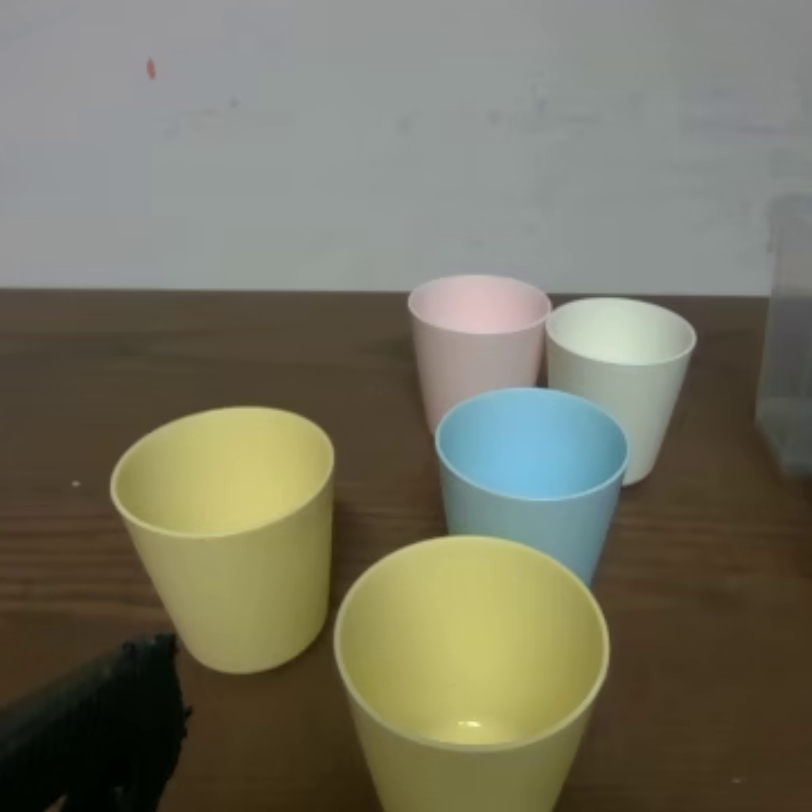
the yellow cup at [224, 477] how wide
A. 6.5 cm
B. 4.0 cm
A

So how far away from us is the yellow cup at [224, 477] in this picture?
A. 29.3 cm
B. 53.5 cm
A

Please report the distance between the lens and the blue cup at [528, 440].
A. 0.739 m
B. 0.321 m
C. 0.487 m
B

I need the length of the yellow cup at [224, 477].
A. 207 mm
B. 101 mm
B

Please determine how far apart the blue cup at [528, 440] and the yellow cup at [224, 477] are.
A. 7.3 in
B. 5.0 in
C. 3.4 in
B

